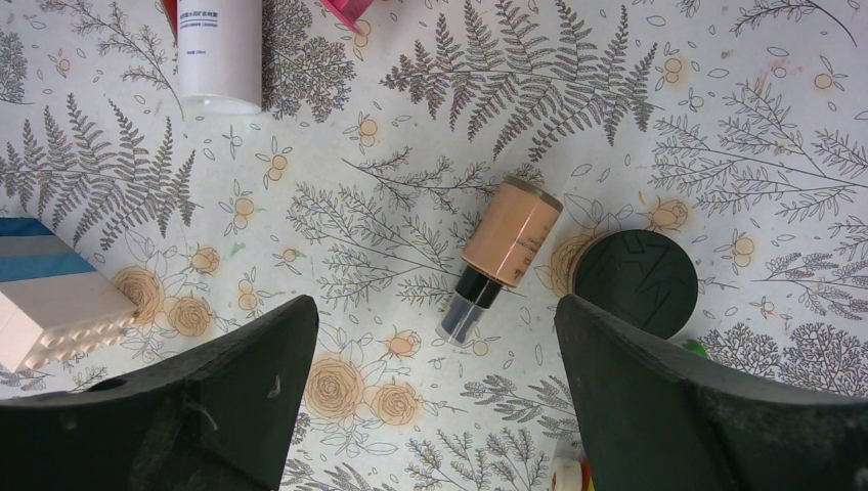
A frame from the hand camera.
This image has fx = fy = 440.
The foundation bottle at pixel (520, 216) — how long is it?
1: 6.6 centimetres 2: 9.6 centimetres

2

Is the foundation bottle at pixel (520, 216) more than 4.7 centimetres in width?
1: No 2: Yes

1

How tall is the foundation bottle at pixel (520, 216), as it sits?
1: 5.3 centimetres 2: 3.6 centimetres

2

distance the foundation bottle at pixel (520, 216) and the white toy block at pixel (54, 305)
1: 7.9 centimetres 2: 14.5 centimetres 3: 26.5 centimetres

3

